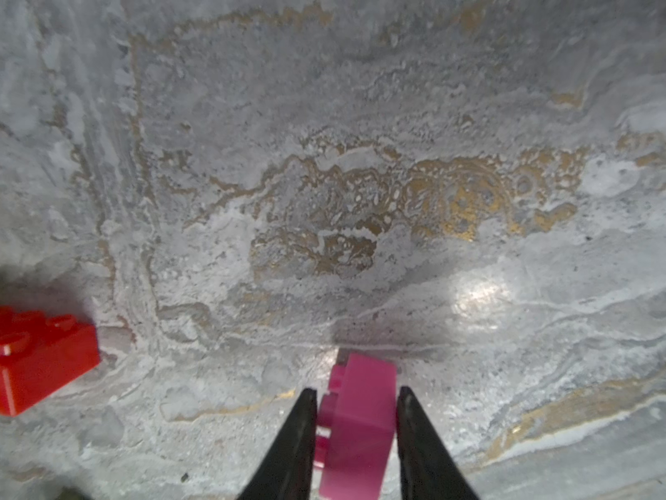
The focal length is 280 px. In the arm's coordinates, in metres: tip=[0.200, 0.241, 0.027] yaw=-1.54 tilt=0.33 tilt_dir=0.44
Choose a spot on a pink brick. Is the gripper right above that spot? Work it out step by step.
Pink brick: pixel (360, 423)
Spot straight below the gripper: (360, 404)
Gap right in the picture ~ 0.002 m
Gap up in the picture ~ 0.006 m (measured parallel to the ground, though from here the point appears below the landing spot)
Picture right, in the arm's axes = (cos(yaw), sin(yaw)) = (cos(-1.54), sin(-1.54)) = (0.031, -1.000)
Picture up, in the arm's axes = (-sin(yaw), cos(yaw)) = (1.000, 0.031)
Move = gap right * picture right + gap up * picture up = 0.002 * (0.031, -1.000) + 0.006 * (1.000, 0.031) = (0.006, -0.002) m
Goal = tip + move = (0.200, 0.241) + (0.006, -0.002) = (0.206, 0.239) m
Distance to move = sqrt(0.006**2 + (-0.002)**2) = 0.006 m
Lined up (within 0.02 m)? 0.006 < 0.02, so yes
